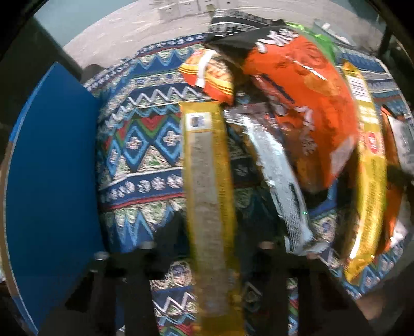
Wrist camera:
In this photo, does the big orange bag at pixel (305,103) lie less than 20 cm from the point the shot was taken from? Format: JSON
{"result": true}
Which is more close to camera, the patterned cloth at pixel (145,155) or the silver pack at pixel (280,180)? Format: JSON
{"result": "silver pack"}
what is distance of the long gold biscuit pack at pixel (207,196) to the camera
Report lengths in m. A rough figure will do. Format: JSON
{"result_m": 0.10}
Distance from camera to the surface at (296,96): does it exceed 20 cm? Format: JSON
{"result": false}
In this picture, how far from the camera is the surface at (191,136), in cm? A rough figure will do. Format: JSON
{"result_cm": 11}
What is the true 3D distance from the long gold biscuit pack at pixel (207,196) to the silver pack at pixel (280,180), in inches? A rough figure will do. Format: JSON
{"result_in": 2}
